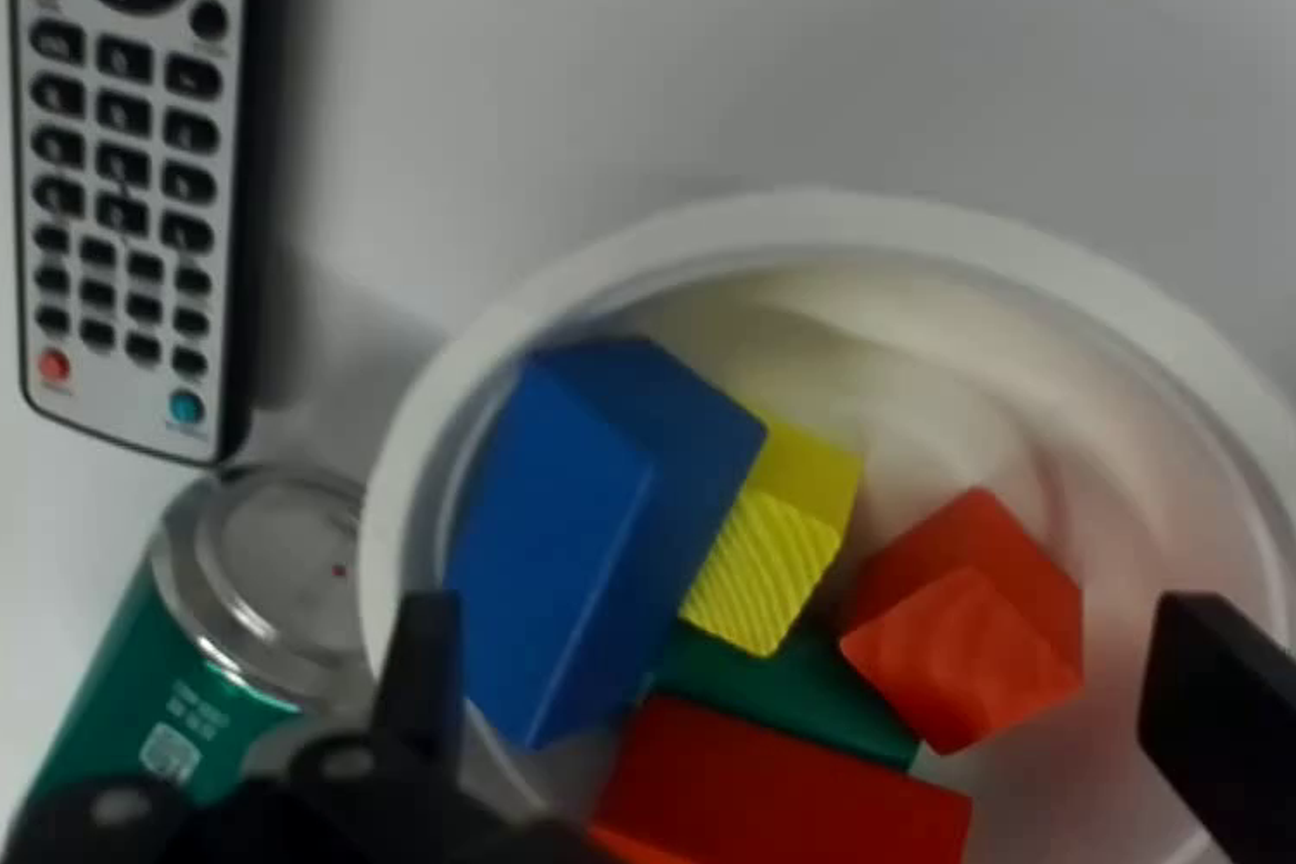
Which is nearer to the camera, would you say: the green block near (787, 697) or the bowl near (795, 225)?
the bowl
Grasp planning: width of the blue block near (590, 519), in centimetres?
roughly 3.8 cm
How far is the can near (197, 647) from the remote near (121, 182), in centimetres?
roughly 8.5 cm
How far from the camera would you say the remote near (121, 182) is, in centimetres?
roughly 23.1 cm
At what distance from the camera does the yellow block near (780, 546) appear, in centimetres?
roughly 20.6 cm
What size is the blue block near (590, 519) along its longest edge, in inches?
roughly 2.4 in
